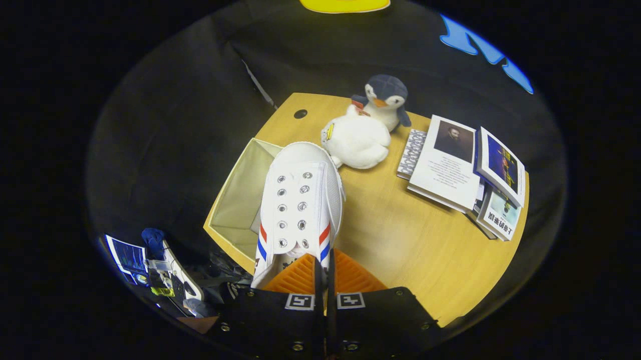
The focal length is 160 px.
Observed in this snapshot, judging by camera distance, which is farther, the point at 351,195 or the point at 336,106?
the point at 336,106

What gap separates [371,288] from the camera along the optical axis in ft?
0.257

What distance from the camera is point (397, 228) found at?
370mm

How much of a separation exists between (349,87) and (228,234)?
0.707 metres

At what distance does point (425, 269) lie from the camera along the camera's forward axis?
0.309 m

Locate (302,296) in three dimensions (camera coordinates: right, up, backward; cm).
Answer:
(-1.2, -6.5, -6.6)

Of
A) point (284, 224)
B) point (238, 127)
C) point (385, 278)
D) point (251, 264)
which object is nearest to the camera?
point (284, 224)

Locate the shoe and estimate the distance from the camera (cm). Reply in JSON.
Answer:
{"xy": [300, 200], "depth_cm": 14.3}

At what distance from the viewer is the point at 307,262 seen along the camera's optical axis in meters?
0.114

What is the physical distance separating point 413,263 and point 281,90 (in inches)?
40.81

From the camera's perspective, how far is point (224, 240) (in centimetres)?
45.9

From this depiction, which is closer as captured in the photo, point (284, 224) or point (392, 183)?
point (284, 224)

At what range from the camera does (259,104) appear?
87.4 centimetres

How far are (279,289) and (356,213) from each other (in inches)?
13.69

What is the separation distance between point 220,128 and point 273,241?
0.968 metres

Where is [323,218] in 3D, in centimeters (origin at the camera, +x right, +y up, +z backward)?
(-0.2, -3.0, -13.5)

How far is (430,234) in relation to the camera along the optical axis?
342mm

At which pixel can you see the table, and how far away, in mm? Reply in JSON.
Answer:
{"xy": [400, 235], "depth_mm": 361}

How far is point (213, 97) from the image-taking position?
60.8 cm
